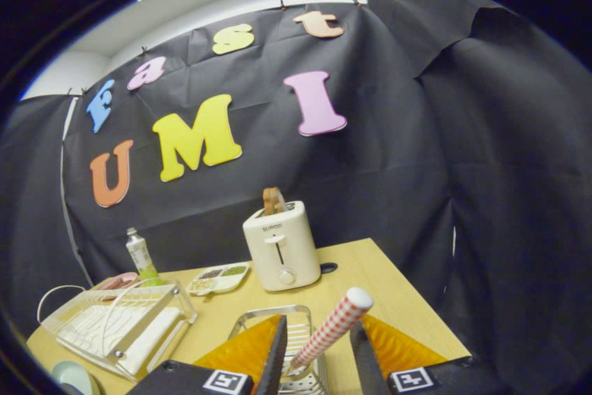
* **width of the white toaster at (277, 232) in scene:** 11.5cm
